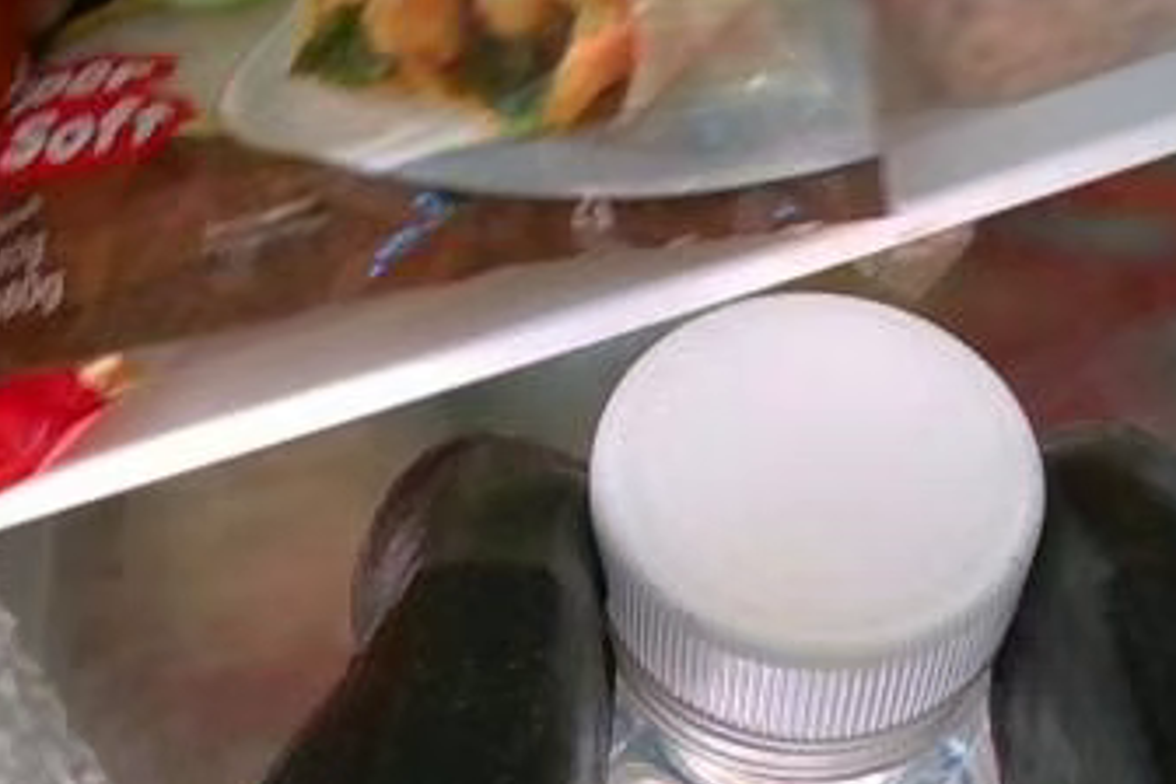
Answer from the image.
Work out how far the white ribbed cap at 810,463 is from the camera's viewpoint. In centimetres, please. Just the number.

9.0

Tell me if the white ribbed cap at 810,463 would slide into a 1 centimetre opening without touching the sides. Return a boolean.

False

